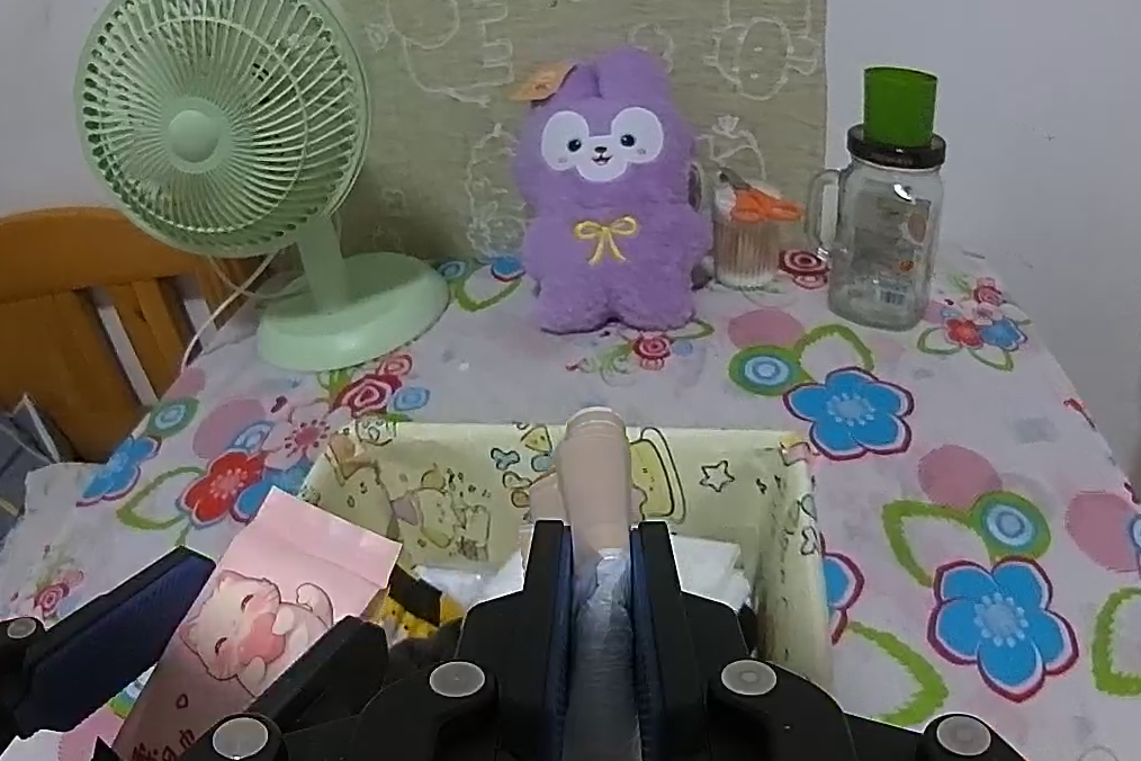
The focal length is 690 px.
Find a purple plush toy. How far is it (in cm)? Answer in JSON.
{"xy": [611, 245], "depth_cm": 48.4}
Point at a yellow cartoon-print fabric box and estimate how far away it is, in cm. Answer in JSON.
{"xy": [448, 490], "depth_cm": 29.3}
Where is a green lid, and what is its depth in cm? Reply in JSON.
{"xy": [898, 98], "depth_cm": 40.0}
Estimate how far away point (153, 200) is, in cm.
38.8
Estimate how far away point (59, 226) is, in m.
0.62
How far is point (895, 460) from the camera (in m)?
0.37
